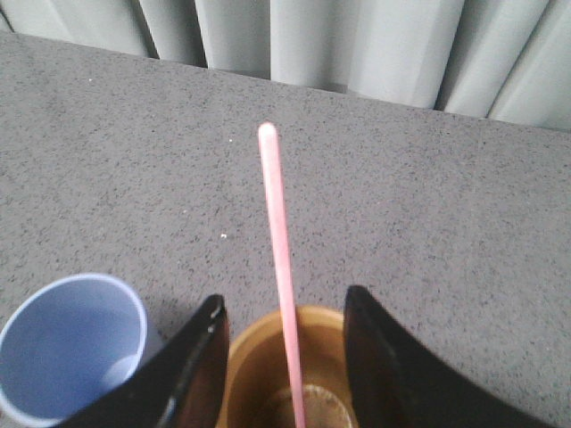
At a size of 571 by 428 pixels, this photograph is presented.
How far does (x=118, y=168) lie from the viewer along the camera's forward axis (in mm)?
438

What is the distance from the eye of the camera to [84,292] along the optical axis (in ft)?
0.846

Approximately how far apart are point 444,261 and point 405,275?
0.036 meters

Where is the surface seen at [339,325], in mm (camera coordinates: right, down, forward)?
(28, 59, 214)

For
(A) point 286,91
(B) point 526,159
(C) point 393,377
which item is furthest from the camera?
(A) point 286,91

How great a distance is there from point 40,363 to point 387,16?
39.8 cm

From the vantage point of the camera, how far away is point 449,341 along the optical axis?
0.330 m

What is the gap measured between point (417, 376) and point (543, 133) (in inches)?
18.02

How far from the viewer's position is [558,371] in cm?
31.5

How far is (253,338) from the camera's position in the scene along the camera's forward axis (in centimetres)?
21.1

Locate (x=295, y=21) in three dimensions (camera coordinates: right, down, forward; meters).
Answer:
(0.013, -0.186, 0.451)

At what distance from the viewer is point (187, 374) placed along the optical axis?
0.076 meters

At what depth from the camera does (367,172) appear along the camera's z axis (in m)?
0.426

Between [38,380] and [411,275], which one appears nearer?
[38,380]

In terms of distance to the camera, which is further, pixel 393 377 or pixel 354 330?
pixel 354 330

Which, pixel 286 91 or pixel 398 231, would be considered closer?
pixel 398 231

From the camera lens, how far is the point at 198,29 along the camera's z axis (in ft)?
1.767

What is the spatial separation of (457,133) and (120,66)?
1.284 feet

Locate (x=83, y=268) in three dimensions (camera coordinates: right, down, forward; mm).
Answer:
(-168, 55, 373)

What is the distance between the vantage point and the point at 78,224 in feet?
1.314

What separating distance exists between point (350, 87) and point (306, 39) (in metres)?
0.083

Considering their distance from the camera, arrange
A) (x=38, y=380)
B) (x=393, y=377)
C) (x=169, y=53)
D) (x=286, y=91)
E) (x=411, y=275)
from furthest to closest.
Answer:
(x=169, y=53) > (x=286, y=91) > (x=411, y=275) > (x=38, y=380) > (x=393, y=377)

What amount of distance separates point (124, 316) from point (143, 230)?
13.2cm
